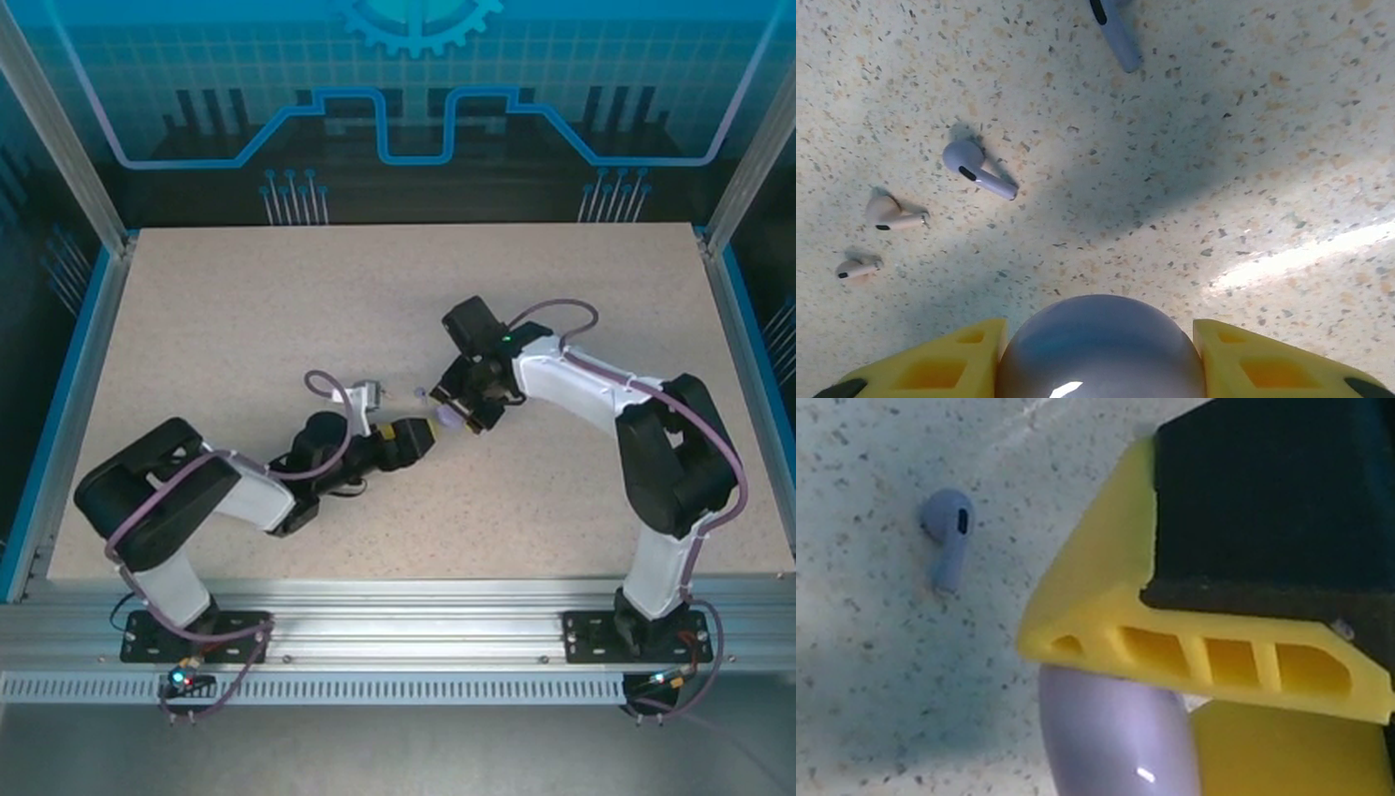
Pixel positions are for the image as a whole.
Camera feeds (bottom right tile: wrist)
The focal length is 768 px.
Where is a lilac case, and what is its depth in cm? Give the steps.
Location: (1121, 761)
Opposite edges: (1050, 768), (1196, 759)
Size in pixels = √((1196 - 1050)² + (768 - 759)²) = 146 px
Physical size ≈ 2.5 cm
Depth = focal length · physical size / size in pixels = 768 · 2.5 / 146 = 13.2 cm
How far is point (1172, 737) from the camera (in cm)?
12.9
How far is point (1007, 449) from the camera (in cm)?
27.0
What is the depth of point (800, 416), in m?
0.20
